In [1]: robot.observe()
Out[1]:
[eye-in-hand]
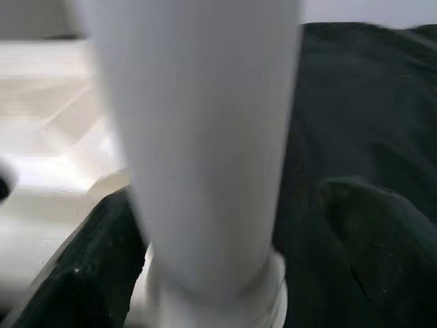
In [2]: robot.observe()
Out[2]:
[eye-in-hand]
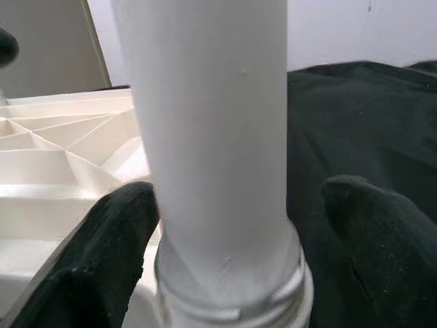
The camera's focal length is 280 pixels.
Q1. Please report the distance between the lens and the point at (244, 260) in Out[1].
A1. 64 mm.

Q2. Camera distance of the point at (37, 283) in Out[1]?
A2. 57 mm.

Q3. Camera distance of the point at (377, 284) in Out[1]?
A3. 68 mm.

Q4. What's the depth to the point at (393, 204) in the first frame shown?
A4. 69 mm.

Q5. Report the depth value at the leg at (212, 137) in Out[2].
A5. 62 mm.

